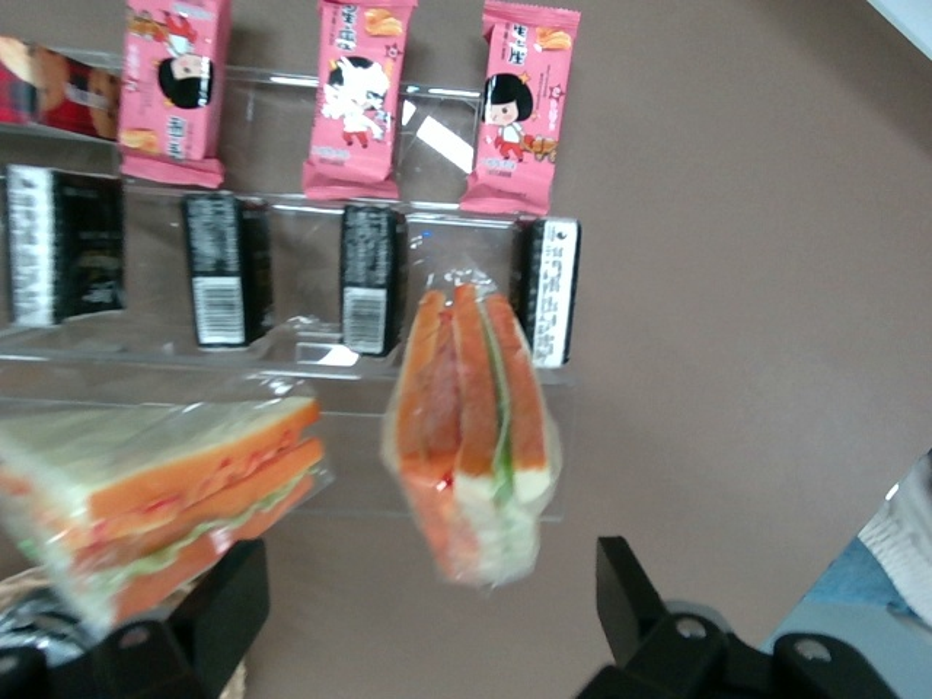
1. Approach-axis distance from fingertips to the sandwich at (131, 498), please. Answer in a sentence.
Along the tool axis, the sandwich at (131, 498) sits beyond the tool tip by 25 millimeters.
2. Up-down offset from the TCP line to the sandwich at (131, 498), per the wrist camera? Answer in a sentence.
In the end effector frame, the vertical misalignment between the approach axis and the sandwich at (131, 498) is 2 millimeters up.
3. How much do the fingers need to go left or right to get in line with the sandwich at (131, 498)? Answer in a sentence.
The sideways correction needed to align the end effector with the sandwich at (131, 498) is 101 millimeters left.
